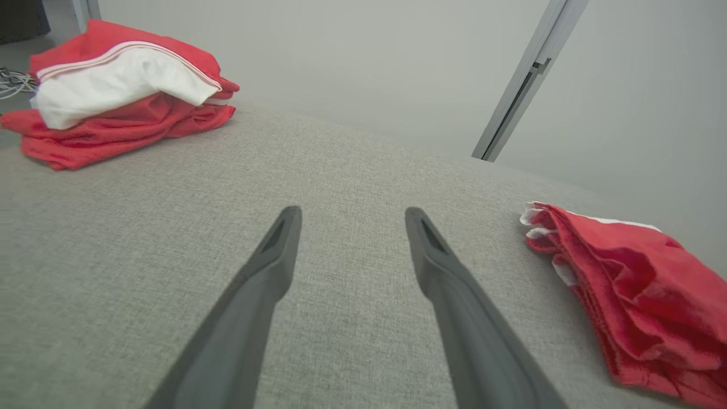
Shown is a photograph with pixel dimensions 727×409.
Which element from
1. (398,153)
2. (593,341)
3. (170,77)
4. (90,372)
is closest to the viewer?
(90,372)

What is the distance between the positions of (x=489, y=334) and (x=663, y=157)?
0.930 metres

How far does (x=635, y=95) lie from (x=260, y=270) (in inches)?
33.21

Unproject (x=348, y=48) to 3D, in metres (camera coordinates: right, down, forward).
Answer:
(-0.032, -0.330, 0.616)

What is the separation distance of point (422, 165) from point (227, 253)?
0.234 m

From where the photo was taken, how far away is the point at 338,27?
0.595 m

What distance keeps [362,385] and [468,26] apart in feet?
2.138

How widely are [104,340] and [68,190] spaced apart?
0.445 feet

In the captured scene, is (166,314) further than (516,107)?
No

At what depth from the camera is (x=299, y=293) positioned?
0.553 ft

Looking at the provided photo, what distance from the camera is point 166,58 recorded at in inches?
9.80

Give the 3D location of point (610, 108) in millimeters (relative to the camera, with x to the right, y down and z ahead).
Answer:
(559, -200, 608)

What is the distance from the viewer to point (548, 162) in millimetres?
703

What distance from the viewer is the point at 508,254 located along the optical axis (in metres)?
0.234

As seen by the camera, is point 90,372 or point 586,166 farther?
point 586,166

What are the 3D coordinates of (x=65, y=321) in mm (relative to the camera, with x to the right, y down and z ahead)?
(-152, 63, 133)

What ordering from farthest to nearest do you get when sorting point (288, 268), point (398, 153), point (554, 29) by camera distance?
point (554, 29)
point (398, 153)
point (288, 268)

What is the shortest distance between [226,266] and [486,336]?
0.524ft

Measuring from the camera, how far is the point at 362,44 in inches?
23.91

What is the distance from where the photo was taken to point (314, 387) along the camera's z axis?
13.5 centimetres

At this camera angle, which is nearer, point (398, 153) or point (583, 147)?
point (398, 153)

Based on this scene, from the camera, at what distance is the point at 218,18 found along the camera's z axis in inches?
24.12

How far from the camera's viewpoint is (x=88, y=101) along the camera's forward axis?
0.213m
